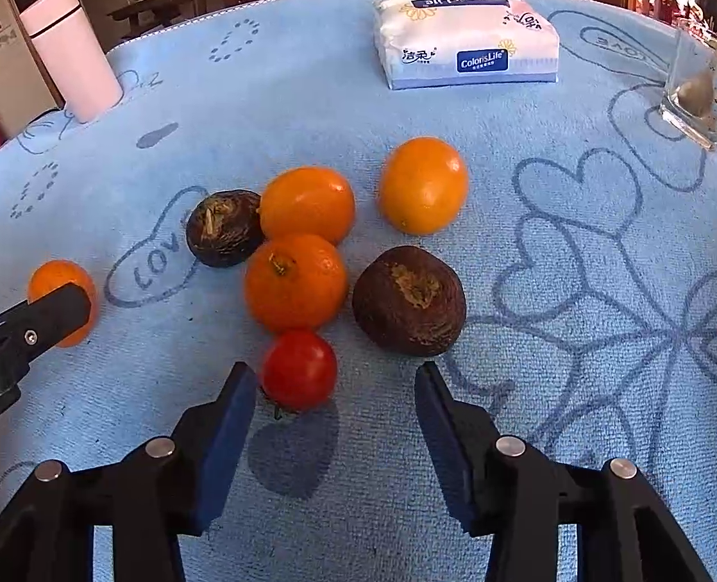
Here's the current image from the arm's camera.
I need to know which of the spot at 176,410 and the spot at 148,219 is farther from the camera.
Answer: spot at 148,219
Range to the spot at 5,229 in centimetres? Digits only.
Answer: 21.9
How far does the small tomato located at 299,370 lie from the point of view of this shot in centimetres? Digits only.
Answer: 12.3
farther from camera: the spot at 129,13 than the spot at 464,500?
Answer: Yes
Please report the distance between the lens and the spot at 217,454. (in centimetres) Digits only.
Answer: 7.7
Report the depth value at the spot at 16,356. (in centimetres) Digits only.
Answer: 8.7
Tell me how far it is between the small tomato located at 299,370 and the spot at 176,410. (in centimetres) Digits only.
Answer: 5.9
